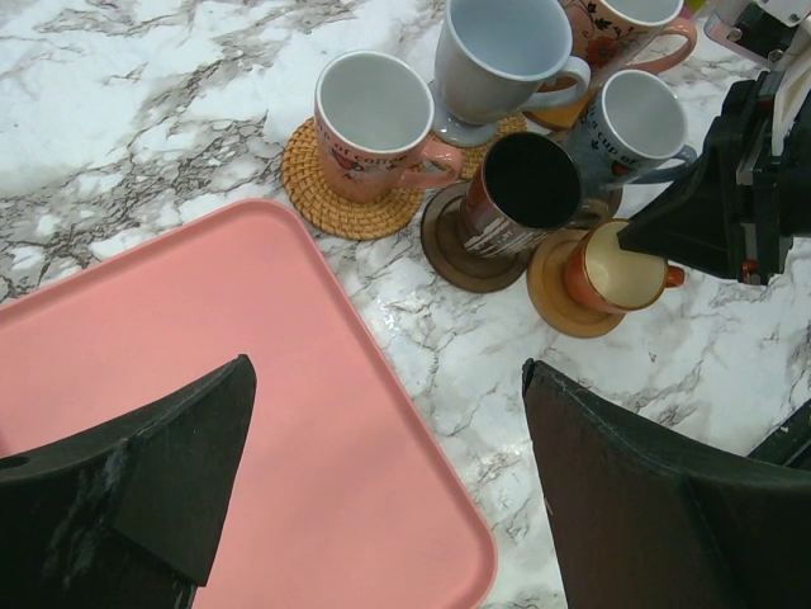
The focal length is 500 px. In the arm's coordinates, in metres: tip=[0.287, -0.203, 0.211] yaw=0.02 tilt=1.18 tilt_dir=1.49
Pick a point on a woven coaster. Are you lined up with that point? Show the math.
Woven coaster: at (338, 216)
Spot straight below the gripper: (332, 420)
Offset right in the picture ≈ -0.002 m
Offset up in the picture ≈ 0.143 m
Picture right, in the arm's axes = (cos(yaw), sin(yaw)) = (cos(0.02), sin(0.02)) = (1.000, 0.020)
Picture up, in the arm's axes = (-sin(yaw), cos(yaw)) = (-0.020, 1.000)
Move = offset right · picture right + offset up · picture up = -0.002 · (1.000, 0.020) + 0.143 · (-0.020, 1.000) = (-0.005, 0.143) m
Target = tip + move = (0.287, -0.203) + (-0.005, 0.143) = (0.282, -0.060) m
Length of the move = √((-0.005)² + 0.143²) = 0.143 m
Lined up (within 0.02 m)? 0.143 ≥ 0.02, so no
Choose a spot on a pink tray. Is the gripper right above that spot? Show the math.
Pink tray: at (352, 514)
Spot straight below the gripper: (332, 420)
Offset right in the picture ≈ 0.016 m
Offset up in the picture ≈ -0.058 m
Picture right, in the arm's axes = (cos(yaw), sin(yaw)) = (cos(0.02), sin(0.02)) = (1.000, 0.020)
Picture up, in the arm's axes = (-sin(yaw), cos(yaw)) = (-0.020, 1.000)
Move = offset right · picture right + offset up · picture up = 0.016 · (1.000, 0.020) + (-0.058) · (-0.020, 1.000) = (0.017, -0.058) m
Target = tip + move = (0.287, -0.203) + (0.017, -0.058) = (0.304, -0.261) m
Length of the move = √(0.017² + (-0.058)²) = 0.060 m
Lined up (within 0.02 m)? 0.060 ≥ 0.02, so no
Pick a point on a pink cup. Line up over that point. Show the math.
Pink cup: at (373, 100)
Spot straight below the gripper: (332, 420)
Offset right in the picture ≈ 0.011 m
Offset up in the picture ≈ 0.191 m
Picture right, in the arm's axes = (cos(yaw), sin(yaw)) = (cos(0.02), sin(0.02)) = (1.000, 0.020)
Picture up, in the arm's axes = (-sin(yaw), cos(yaw)) = (-0.020, 1.000)
Move = offset right · picture right + offset up · picture up = 0.011 · (1.000, 0.020) + 0.191 · (-0.020, 1.000) = (0.007, 0.191) m
Target = tip + move = (0.287, -0.203) + (0.007, 0.191) = (0.294, -0.012) m
Length of the move = √(0.007² + 0.191²) = 0.191 m
Lined up already (within 0.02 m)? 0.191 ≥ 0.02, so no
